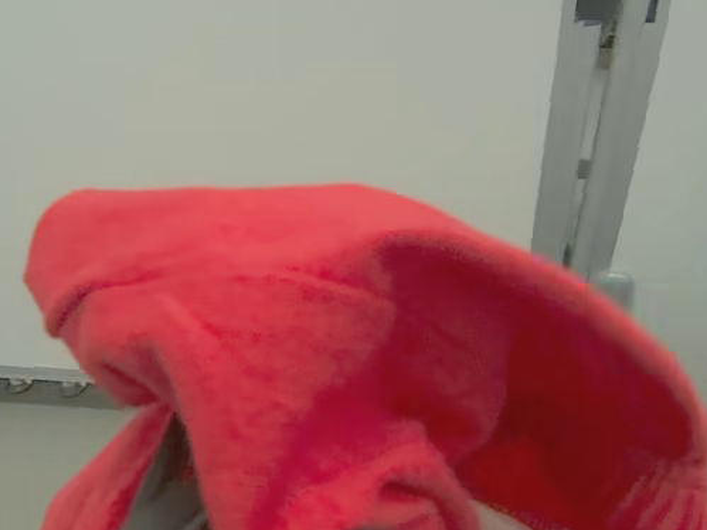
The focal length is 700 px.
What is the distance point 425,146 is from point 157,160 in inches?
10.57

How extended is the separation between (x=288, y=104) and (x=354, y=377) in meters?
0.62

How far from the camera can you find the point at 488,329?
0.10 metres

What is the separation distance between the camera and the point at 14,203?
74.9 centimetres

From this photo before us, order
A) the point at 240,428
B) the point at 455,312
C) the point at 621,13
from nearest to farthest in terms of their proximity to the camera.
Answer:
the point at 240,428
the point at 455,312
the point at 621,13

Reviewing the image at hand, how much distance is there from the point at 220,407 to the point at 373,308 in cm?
2.5

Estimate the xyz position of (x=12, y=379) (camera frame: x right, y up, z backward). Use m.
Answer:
(-0.460, -0.152, -0.873)

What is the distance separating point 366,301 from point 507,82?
61.4cm

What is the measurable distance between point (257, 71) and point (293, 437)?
0.63 m

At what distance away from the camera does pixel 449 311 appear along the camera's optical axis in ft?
0.34

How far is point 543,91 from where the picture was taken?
67.2 centimetres

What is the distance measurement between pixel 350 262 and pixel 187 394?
0.090 feet

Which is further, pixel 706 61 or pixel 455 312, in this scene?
pixel 706 61

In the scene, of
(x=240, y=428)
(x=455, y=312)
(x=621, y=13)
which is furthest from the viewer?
(x=621, y=13)

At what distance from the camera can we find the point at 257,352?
0.09 meters

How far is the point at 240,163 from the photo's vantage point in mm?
714

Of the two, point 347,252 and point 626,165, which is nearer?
point 347,252

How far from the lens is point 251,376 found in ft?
0.28

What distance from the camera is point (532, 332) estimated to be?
0.11 m

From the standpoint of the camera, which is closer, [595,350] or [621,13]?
[595,350]

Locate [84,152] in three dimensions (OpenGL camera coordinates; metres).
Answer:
(-0.284, 0.122, -0.717)

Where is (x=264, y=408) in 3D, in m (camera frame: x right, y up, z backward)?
(-0.011, -0.017, -0.083)

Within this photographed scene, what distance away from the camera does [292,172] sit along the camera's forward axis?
0.72 meters
